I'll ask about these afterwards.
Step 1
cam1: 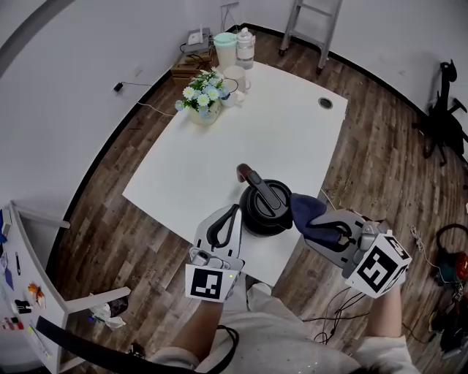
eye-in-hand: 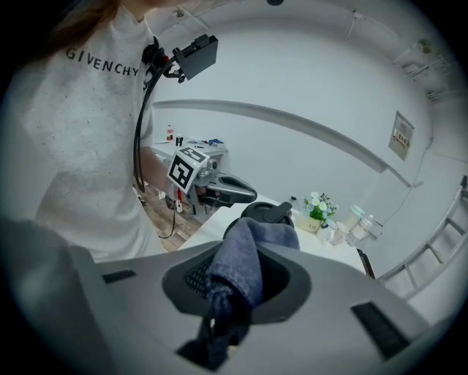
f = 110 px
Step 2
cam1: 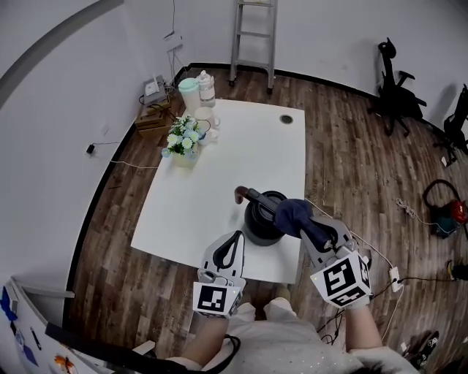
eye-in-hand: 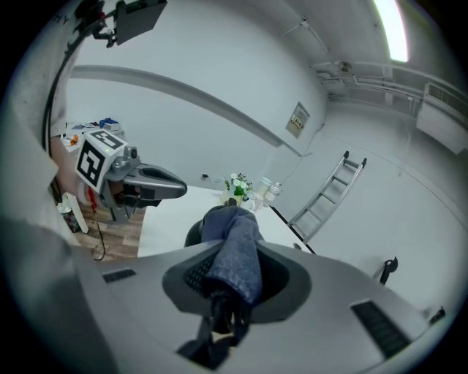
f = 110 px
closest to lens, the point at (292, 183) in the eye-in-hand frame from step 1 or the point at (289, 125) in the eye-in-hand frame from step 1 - the point at (289, 125) in the eye-in-hand frame from step 1
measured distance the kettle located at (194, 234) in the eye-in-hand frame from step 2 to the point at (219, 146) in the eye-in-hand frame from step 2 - 154 cm
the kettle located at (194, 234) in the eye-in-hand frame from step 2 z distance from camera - 20 cm
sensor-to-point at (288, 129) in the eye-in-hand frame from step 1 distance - 131 cm
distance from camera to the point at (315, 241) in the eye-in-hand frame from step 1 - 43 cm
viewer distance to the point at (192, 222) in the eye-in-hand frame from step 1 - 130 cm
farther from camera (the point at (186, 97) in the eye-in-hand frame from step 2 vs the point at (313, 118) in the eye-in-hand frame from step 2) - the point at (313, 118) in the eye-in-hand frame from step 2
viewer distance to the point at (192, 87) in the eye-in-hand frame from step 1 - 154 cm
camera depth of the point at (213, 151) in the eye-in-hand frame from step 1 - 150 cm
